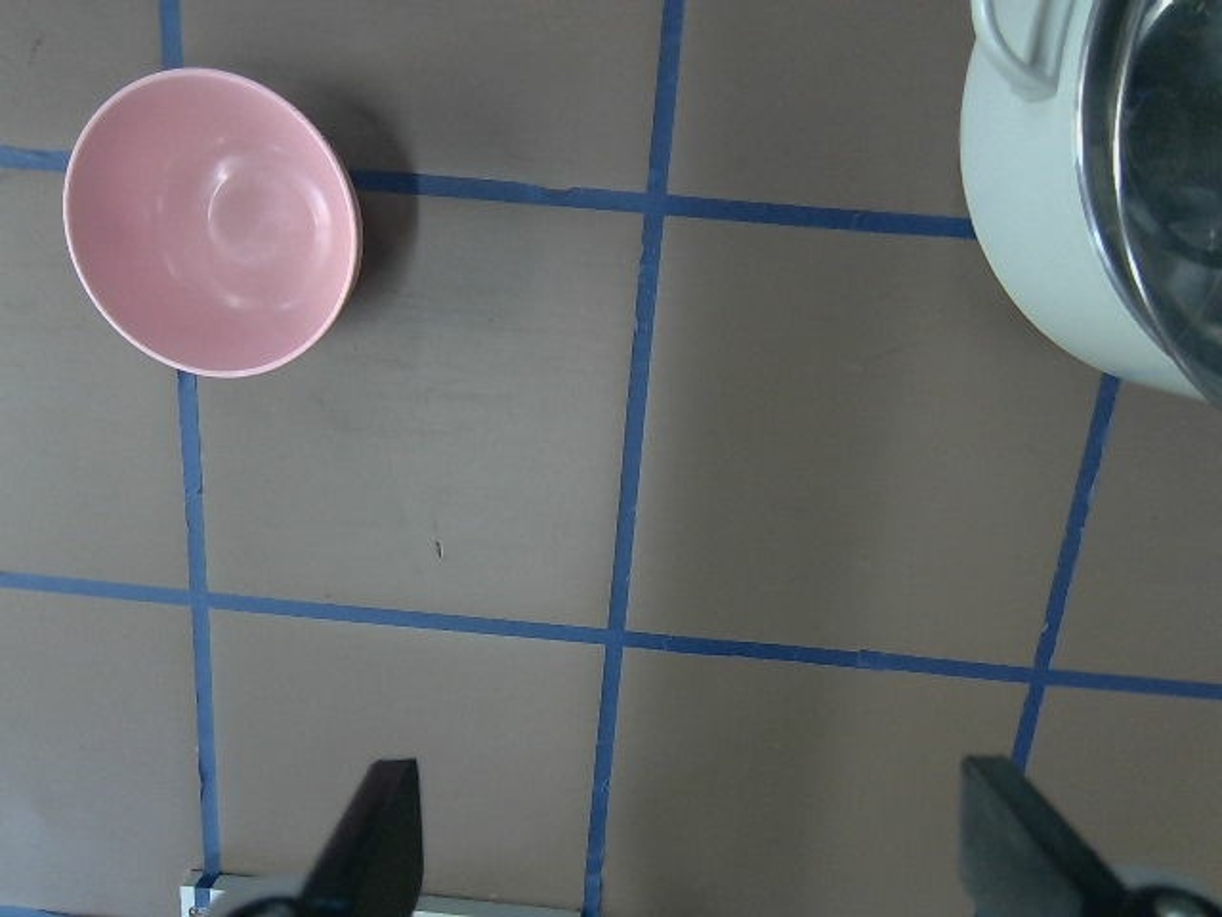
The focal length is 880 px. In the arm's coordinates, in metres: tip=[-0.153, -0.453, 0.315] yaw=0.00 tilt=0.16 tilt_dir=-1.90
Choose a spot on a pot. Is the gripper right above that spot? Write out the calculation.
Pot: pixel (1093, 96)
Going straight down, the gripper lands at: (670, 415)
Error right in the image ≈ 0.143 m
Error up in the image ≈ 0.138 m
Image right, in the arm's axes = (cos(yaw), sin(yaw)) = (cos(0.00), sin(0.00)) = (1.000, 0.000)
Image up, in the arm's axes = (-sin(yaw), cos(yaw)) = (0.000, 1.000)
Move = error right × image right + error up × image up = 0.143 × (1.000, 0.000) + 0.138 × (0.000, 1.000) = (0.143, 0.138) m
Target = tip + move = (-0.153, -0.453) + (0.143, 0.138) = (-0.010, -0.315) m
Distance to move = √(0.143² + 0.138²) = 0.199 m
Lined up (within 0.02 m)? 0.199 ≥ 0.02, so no
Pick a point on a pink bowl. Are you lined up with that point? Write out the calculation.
Pink bowl: pixel (214, 218)
Going straight down, the gripper lands at: (670, 415)
Error right in the image ≈ -0.224 m
Error up in the image ≈ 0.103 m
Image right, in the arm's axes = (cos(yaw), sin(yaw)) = (cos(0.00), sin(0.00)) = (1.000, 0.000)
Image up, in the arm's axes = (-sin(yaw), cos(yaw)) = (0.000, 1.000)
Move = error right × image right + error up × image up = -0.224 × (1.000, 0.000) + 0.103 × (0.000, 1.000) = (-0.224, 0.103) m
Target = tip + move = (-0.153, -0.453) + (-0.224, 0.103) = (-0.377, -0.350) m
Distance to move = √((-0.224)² + 0.103²) = 0.247 m
Lined up (within 0.02 m)? 0.247 ≥ 0.02, so no
